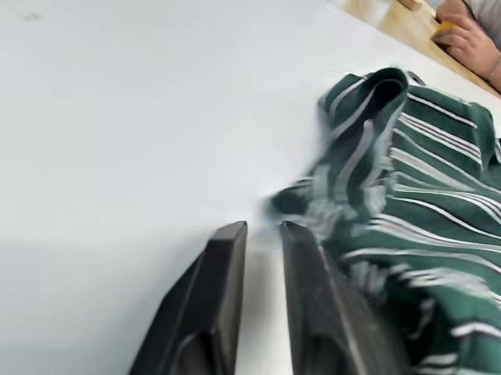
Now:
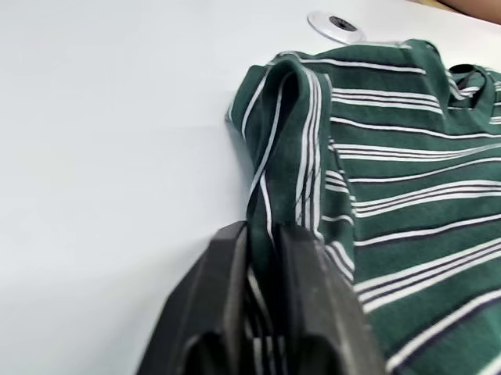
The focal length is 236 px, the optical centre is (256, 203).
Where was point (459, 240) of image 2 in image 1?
[470, 236]
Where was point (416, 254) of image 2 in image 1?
[433, 228]
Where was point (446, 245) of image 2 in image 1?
[458, 234]
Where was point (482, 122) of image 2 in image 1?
out of view
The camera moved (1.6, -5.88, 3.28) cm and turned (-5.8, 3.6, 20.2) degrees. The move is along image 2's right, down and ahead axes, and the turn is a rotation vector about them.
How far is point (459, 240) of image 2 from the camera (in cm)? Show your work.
In image 1: (470, 236)
Lens distortion: small
Corrected for the turn = (470, 236) rotated by (5.8, -3.6, -20.2) degrees = (440, 142)
Shift in y = 142 - 240 = -98 px
Pixels from centre = 142 - 203 = -61 px
Depth = (focal length * move down - pixels from centre * move ahead) / shift = (236 * (-5.88) - (-61) * 3.28) / (-98) = (-1387.68 - (-200.08)) / (-98) = -1187.6 / (-98) = 12.1 cm
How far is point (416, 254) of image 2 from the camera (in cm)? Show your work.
In image 1: (433, 228)
Lens distortion: small
Corrected for the turn = (433, 228) rotated by (5.8, -3.6, -20.2) degrees = (406, 146)
Shift in y = 146 - 254 = -108 px
Pixels from centre = 146 - 203 = -57 px
Depth = (focal length * move down - pixels from centre * move ahead) / shift = (236 * (-5.88) - (-57) * 3.28) / (-108) = (-1387.68 - (-186.96)) / (-108) = -1200.72 / (-108) = 11.1 cm
